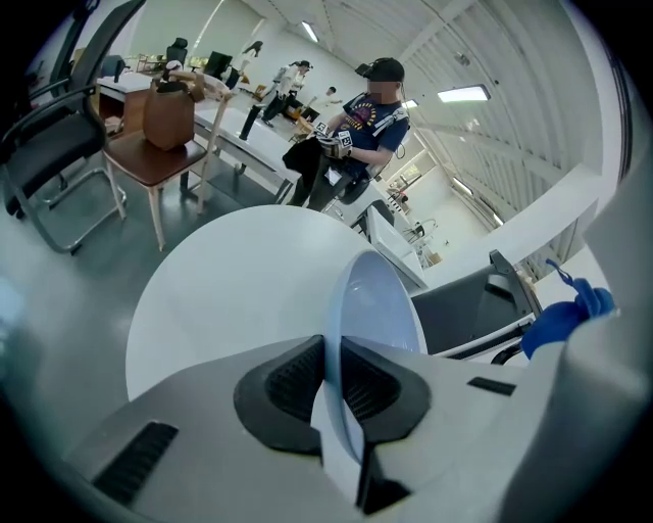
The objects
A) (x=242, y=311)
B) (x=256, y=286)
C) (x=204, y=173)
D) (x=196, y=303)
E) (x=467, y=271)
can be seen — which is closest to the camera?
(x=196, y=303)

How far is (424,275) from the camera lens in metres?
1.21

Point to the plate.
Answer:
[380,301]

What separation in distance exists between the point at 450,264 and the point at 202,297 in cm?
145.8

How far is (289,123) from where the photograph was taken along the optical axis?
3.52 meters

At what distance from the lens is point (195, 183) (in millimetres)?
914

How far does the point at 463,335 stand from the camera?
0.48 meters

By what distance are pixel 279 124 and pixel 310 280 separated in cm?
465.8

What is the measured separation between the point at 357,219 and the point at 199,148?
1.16m

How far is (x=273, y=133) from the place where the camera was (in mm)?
817

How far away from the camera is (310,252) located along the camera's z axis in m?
0.23

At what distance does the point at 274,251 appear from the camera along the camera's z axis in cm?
19.4

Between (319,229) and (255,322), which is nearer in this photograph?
(255,322)

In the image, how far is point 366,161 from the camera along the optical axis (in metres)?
0.85

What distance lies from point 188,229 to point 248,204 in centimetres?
38.2

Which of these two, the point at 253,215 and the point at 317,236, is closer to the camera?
the point at 253,215

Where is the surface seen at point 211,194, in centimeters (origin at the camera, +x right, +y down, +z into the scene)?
(-79.3, -45.9, 87.2)

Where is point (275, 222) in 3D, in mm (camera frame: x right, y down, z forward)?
(-75, -57, 218)
